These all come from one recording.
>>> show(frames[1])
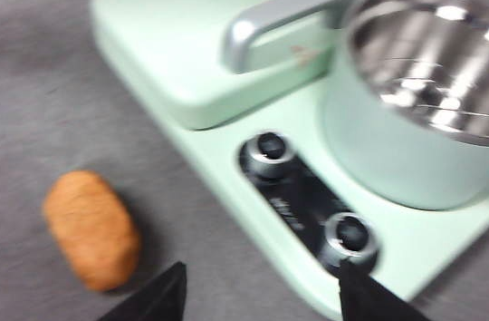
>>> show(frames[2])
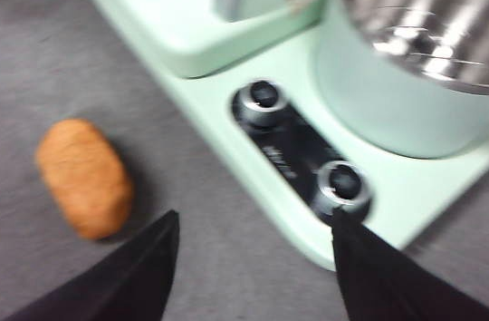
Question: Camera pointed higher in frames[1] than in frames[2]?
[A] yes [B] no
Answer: A

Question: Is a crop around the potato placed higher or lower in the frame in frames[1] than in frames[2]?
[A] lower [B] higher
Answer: A

